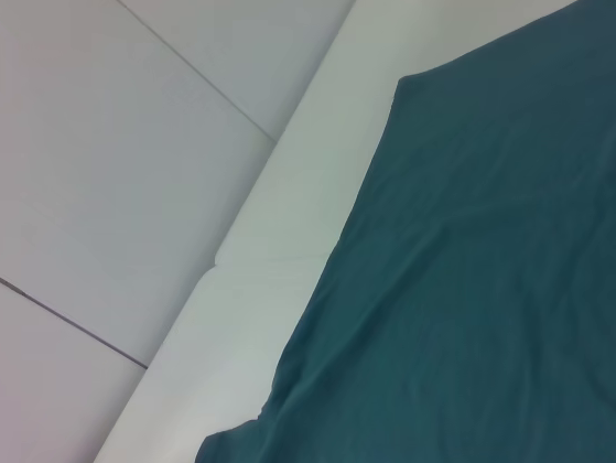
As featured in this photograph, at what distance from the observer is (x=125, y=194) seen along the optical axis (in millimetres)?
870

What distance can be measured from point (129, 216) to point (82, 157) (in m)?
0.095

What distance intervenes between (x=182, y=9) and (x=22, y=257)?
1.287 feet

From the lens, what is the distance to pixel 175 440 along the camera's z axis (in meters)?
0.697

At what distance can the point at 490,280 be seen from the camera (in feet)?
1.611

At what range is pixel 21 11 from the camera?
31.24 inches

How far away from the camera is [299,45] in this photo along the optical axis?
1.041 metres

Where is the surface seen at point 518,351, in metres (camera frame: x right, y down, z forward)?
(0.137, 0.078, 0.435)

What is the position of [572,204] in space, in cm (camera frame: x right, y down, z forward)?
(18.8, -1.9, 47.7)

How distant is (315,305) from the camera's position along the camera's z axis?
2.091ft

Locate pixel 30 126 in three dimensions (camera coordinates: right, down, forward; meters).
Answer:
(-0.328, -0.124, 0.799)

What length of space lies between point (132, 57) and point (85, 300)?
0.319 metres

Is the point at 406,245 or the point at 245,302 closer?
the point at 406,245

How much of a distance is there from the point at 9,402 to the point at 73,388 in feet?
0.239

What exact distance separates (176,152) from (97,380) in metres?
0.316

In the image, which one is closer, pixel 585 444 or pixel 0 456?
pixel 585 444

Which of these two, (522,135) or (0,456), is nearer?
(522,135)

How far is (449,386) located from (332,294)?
196mm

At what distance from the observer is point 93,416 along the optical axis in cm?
83.9

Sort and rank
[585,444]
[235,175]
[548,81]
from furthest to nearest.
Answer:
[235,175], [548,81], [585,444]

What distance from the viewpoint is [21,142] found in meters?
0.793

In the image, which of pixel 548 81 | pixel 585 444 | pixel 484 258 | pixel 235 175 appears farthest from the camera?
pixel 235 175

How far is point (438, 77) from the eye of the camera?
73.9 cm
